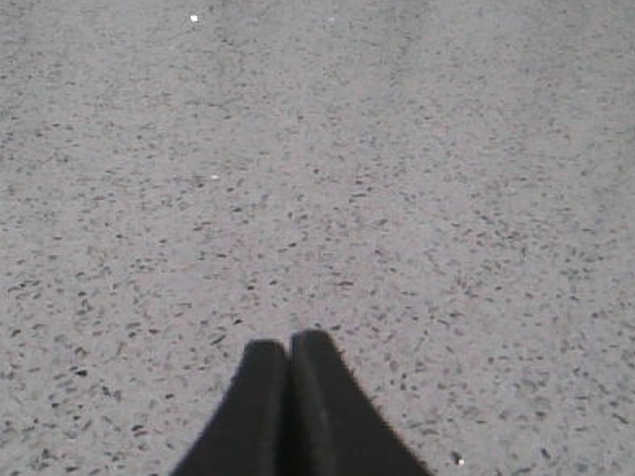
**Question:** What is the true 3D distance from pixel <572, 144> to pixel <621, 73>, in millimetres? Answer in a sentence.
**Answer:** A straight line from pixel <572, 144> to pixel <621, 73> would be 85 millimetres long.

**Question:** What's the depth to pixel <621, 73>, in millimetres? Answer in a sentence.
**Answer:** The range from the camera to pixel <621, 73> is 375 millimetres.

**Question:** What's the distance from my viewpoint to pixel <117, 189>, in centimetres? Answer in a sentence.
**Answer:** From the viewpoint of this photo, pixel <117, 189> is 26.8 centimetres away.

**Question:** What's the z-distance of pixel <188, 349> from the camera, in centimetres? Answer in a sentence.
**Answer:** The z-distance from the camera to pixel <188, 349> is 20.7 centimetres.

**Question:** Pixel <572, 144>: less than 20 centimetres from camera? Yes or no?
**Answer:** no

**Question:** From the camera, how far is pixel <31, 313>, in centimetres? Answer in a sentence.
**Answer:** Relative to the camera, pixel <31, 313> sits at a depth of 21.5 centimetres.

